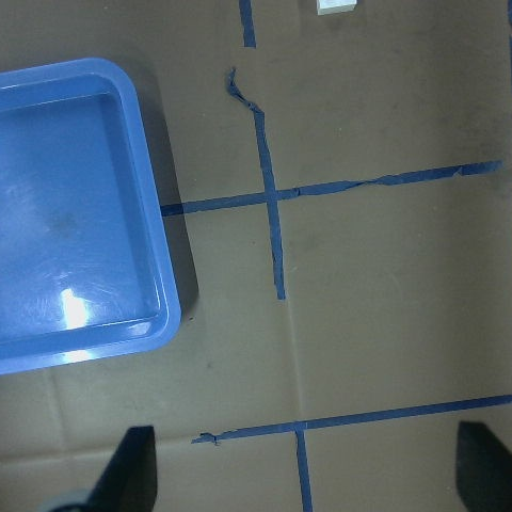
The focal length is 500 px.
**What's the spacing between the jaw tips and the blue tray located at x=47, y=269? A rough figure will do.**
Close to 394 mm.

